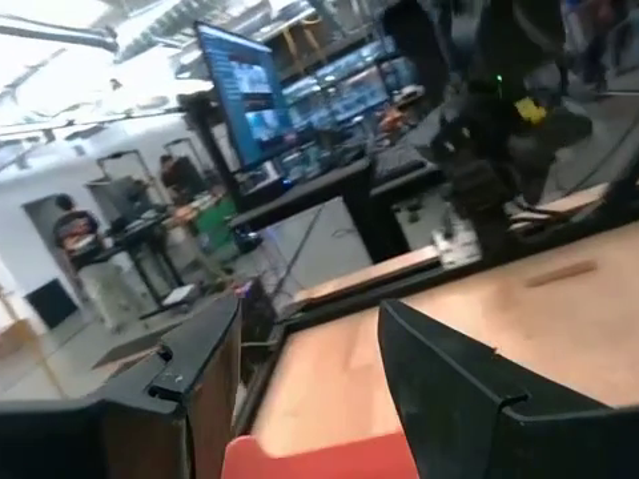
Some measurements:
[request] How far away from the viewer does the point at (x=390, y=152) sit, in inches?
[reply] Depth: 56.3 in.
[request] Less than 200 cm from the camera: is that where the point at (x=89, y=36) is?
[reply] no
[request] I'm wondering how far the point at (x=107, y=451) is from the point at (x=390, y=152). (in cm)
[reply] I get 144.9 cm.
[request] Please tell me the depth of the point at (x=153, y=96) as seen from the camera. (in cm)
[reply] The point at (x=153, y=96) sits about 508.5 cm away.
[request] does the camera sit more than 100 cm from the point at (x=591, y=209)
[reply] no
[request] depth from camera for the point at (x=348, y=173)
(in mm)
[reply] About 1244 mm from the camera.
